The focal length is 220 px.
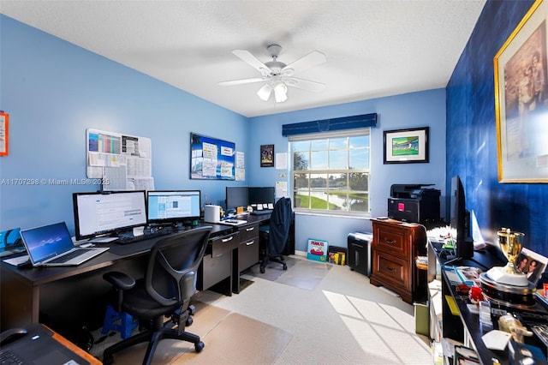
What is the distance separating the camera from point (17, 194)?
173 cm

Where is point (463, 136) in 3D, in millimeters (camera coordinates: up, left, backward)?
(442, -1829, -2150)

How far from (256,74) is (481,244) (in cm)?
264

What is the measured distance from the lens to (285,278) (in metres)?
3.03

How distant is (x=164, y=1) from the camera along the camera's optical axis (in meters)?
1.56

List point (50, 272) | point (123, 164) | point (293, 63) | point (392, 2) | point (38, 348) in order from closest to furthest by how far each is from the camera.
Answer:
point (38, 348) < point (50, 272) < point (392, 2) < point (293, 63) < point (123, 164)

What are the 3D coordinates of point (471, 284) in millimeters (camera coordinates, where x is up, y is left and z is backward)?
(-472, -918, -1037)

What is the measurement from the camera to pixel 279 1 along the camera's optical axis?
154cm

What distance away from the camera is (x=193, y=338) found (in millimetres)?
1733

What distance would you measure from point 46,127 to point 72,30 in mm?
835

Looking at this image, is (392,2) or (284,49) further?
(284,49)

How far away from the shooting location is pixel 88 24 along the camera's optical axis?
5.87 ft

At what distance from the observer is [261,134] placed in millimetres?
4367

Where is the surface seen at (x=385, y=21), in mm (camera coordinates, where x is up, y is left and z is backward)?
(1260, -877, -1750)

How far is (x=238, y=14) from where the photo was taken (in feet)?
5.50

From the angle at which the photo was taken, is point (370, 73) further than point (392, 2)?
Yes

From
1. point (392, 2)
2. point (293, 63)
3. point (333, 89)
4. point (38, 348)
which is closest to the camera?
point (38, 348)

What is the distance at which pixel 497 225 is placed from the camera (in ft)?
4.70

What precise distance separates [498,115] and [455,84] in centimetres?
146

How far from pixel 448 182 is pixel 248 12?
3015 mm

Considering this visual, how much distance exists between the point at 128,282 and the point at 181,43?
6.61 ft

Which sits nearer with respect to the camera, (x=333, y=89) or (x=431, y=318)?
(x=431, y=318)

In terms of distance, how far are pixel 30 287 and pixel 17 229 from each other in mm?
859
